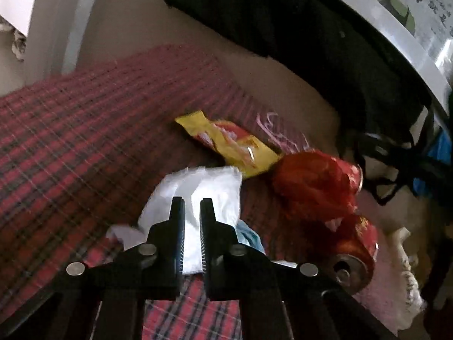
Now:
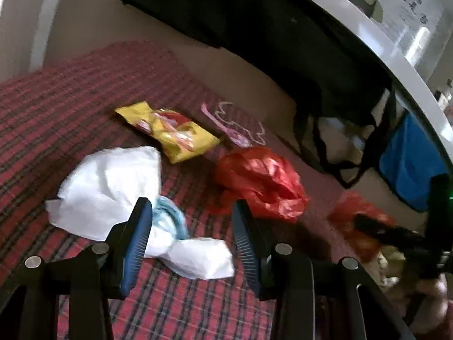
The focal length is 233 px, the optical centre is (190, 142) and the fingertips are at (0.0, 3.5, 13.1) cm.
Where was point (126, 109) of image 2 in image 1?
[184, 119]
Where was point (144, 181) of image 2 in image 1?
[227, 204]
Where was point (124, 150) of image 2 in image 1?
[208, 172]
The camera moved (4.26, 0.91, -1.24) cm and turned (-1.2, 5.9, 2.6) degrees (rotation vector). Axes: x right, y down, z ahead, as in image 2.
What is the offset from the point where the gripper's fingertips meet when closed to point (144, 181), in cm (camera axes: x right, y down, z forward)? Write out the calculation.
In image 1: (227, 204)
Lens distortion: small
With the camera's turn undone = (227, 204) rotated by (1.2, -5.9, -2.6) degrees = (205, 197)
Disparity in x = 205 - 144 = 61 px
Pixels from centre = 205 - 190 = 15 px
Depth = (focal length × move right - pixels from centre × move ahead) / disparity = (233 × 4.26 - 15 × (-1.24)) / 61 = (992.58 - (-18.6)) / 61 = 1011.18 / 61 = 16.6 cm
Right of the camera ≈ -3.4 cm
Down from the camera ≈ 2.9 cm
Offset = (right, down, depth) - fingertips = (-3.4, 2.9, 16.6) - (0.0, 3.5, 13.1) = (-3.4, -0.6, 3.5) cm
Between the fingers? no
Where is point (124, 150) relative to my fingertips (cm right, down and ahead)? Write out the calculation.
In image 1: (208, 172)
Lens distortion: small
With the camera's turn undone = (208, 172) rotated by (1.2, -5.9, -2.6) degrees = (185, 167)
Disparity in x = 185 - 124 = 61 px
Pixels from centre = 185 - 190 = -5 px
Depth = (focal length × move right - pixels from centre × move ahead) / disparity = (233 × 4.26 - (-5) × (-1.24)) / 61 = (992.58 - 6.2) / 61 = 986.38 / 61 = 16.2 cm
Right of the camera ≈ -4.8 cm
Down from the camera ≈ 0.6 cm
Offset = (right, down, depth) - fingertips = (-4.8, 0.6, 16.2) - (0.0, 3.5, 13.1) = (-4.8, -2.9, 3.1) cm
Between the fingers? no
